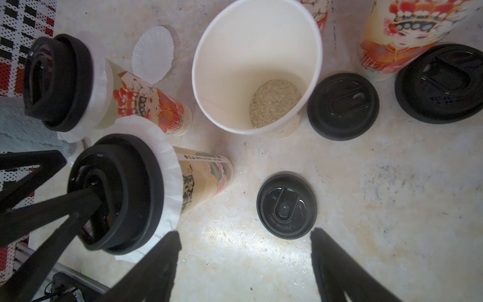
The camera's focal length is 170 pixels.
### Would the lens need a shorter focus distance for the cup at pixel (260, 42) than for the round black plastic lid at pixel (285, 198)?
yes

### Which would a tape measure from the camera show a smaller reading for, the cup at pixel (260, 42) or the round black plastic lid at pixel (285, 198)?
the cup

